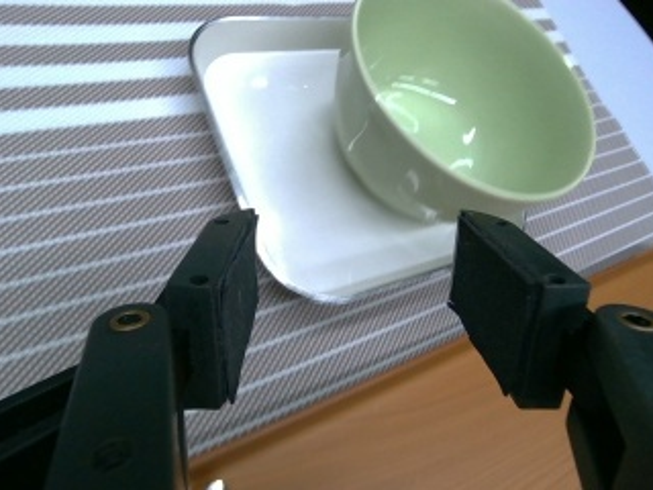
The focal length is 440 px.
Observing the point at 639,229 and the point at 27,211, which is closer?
the point at 27,211

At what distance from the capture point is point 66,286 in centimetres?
15.9

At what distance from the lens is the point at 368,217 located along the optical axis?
21.6 centimetres

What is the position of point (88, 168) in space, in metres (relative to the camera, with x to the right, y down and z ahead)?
(-0.097, -0.031, 0.181)

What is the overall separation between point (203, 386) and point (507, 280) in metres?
0.06

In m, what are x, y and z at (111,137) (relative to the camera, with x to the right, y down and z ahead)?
(-0.092, -0.046, 0.189)

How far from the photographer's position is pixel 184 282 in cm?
7.7

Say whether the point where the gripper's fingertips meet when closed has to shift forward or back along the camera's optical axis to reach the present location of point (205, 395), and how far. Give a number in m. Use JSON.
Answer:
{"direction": "back", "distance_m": 0.030}

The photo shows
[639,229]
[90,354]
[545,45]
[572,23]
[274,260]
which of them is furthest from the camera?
[572,23]

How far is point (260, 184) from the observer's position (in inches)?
7.96

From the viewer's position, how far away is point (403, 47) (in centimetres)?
22.6

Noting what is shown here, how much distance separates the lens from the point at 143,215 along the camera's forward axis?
18.1 cm

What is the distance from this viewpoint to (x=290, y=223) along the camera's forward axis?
20.0 centimetres

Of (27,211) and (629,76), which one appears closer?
(27,211)

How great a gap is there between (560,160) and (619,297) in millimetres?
108

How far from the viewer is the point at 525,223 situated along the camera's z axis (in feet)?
0.83

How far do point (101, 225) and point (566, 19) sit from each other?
39.7cm

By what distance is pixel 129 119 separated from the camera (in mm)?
196

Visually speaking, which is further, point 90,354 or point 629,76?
point 629,76

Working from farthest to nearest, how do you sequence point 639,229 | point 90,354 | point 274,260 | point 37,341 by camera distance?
point 639,229, point 274,260, point 37,341, point 90,354

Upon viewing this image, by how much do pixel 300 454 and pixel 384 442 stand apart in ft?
0.11

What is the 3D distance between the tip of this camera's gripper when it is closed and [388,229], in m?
0.11

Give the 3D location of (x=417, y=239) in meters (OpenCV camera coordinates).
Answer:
(0.045, -0.003, 0.221)

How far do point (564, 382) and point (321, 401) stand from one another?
11.2 centimetres

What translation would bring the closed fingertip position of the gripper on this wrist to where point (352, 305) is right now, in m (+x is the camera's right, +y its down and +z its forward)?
(0.001, 0.025, 0.085)

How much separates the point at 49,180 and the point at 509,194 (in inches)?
6.90

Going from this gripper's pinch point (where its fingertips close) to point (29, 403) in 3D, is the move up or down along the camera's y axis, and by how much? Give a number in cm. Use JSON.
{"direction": "down", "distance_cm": 2.2}
